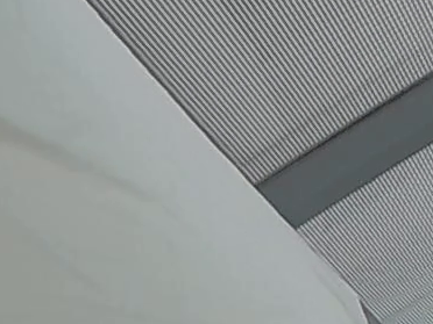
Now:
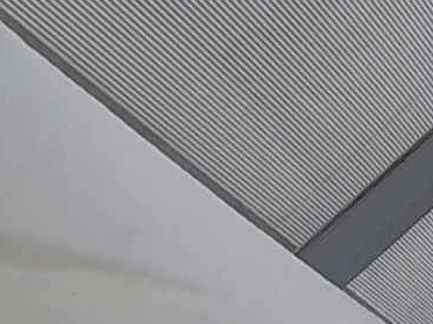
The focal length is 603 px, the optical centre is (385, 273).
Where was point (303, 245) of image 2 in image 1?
[261, 178]
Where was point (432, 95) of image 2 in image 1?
[419, 52]
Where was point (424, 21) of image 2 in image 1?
out of view
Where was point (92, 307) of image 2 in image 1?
[25, 190]
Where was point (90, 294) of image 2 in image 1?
[25, 177]
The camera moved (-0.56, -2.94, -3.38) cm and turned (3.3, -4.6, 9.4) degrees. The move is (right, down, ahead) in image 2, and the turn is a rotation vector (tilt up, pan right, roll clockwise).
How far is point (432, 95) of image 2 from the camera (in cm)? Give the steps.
Match in image 1: (419, 52)
Lens distortion: too large to triangulate
Depth ≈ 151.3 cm
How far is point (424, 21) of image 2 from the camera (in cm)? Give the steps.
Match in image 1: out of view, so can't triangulate
Depth ≈ 137.5 cm
